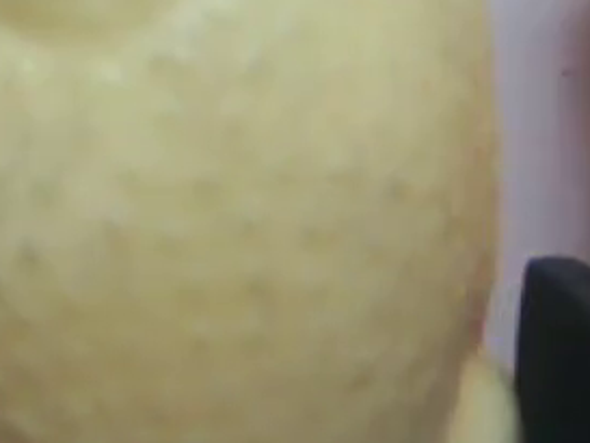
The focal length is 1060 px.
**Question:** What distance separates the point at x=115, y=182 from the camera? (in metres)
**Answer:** 0.09 metres

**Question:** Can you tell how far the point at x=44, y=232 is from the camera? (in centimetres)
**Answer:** 9 centimetres

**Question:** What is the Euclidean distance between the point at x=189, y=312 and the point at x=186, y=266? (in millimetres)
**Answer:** 4 millimetres

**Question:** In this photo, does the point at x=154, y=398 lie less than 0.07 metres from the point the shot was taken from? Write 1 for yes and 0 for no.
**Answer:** 0

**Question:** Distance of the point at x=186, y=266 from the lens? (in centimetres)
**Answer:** 9 centimetres

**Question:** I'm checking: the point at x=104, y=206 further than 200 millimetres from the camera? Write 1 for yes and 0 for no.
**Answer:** 0

